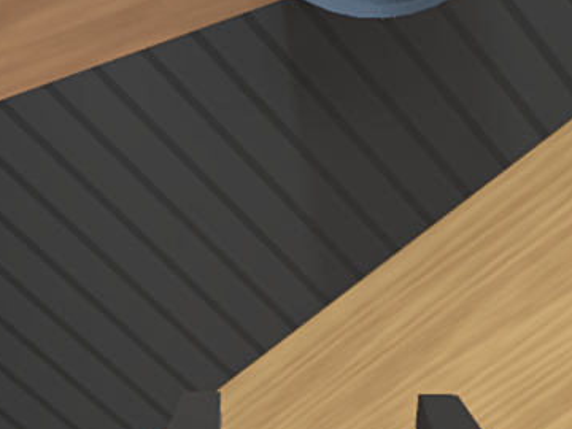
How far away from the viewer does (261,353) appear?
329 mm

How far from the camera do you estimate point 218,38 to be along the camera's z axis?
27.5 centimetres

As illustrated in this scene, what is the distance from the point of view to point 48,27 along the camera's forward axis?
0.888ft

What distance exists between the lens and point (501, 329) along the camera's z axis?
3.541 feet

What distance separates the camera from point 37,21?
0.885ft

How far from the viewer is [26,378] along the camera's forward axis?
0.330 m
